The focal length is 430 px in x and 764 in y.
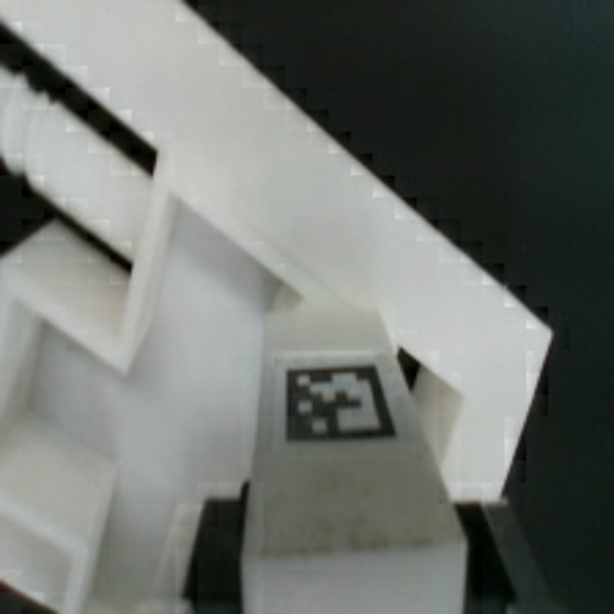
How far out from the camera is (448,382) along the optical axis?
0.127 m

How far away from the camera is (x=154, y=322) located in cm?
14.4

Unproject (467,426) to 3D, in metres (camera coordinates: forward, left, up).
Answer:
(0.130, -0.047, -0.021)

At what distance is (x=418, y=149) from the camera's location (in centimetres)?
14.4

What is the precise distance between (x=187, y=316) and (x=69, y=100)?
0.167 ft

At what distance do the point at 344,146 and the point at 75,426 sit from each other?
105 millimetres

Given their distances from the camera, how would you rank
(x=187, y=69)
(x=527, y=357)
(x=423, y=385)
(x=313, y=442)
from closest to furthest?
(x=313, y=442)
(x=187, y=69)
(x=527, y=357)
(x=423, y=385)

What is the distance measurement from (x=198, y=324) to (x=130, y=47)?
5.6 centimetres

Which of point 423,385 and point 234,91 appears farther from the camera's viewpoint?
point 423,385

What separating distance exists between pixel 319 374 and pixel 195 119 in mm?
52

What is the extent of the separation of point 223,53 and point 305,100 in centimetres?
3.7

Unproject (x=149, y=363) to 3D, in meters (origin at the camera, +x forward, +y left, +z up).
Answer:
(0.146, 0.055, -0.012)

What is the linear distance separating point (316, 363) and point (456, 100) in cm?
8.4

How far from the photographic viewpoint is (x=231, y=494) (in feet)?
0.512

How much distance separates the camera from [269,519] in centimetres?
6.2

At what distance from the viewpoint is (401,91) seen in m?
0.141

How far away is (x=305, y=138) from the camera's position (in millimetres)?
113

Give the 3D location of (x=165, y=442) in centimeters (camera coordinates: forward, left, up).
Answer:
(15.1, 5.1, -2.8)

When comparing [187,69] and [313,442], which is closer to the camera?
[313,442]

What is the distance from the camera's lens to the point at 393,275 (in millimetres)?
121

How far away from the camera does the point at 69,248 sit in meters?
0.135

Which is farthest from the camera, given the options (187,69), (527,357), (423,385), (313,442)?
(423,385)

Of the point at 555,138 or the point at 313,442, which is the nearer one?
the point at 313,442
